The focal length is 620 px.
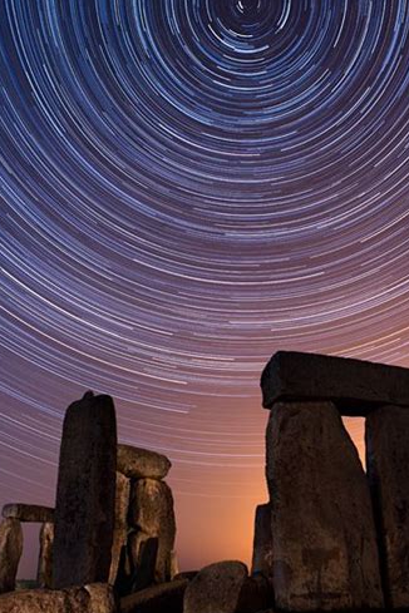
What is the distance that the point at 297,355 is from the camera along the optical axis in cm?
801

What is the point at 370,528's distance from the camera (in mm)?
7428

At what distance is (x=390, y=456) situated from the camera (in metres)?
7.96

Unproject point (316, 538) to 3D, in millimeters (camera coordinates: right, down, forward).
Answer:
(1335, 2773, 7095)

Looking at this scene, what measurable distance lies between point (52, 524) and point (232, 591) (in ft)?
39.1

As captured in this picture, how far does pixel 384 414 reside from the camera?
322 inches

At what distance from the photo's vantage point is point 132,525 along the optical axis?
14121mm

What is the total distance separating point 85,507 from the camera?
9312 millimetres

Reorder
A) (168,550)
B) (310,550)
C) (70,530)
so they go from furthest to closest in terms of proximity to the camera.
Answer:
(168,550), (70,530), (310,550)

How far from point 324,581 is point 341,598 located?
30 centimetres

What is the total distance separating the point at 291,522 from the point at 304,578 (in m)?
0.65

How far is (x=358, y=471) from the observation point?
7.70m

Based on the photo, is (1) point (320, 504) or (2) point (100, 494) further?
(2) point (100, 494)

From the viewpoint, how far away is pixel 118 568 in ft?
44.1

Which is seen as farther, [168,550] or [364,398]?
[168,550]

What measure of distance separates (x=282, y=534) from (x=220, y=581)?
0.96m

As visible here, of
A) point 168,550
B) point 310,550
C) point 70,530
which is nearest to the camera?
point 310,550

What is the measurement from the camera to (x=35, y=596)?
6962 millimetres

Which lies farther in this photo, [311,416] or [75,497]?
[75,497]

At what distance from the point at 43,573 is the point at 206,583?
1127cm

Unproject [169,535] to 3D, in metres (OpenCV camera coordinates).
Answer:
(-0.82, 5.41, 14.17)

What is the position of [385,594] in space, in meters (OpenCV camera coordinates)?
(2.26, 3.61, 7.33)

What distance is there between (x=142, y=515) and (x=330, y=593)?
26.0 ft
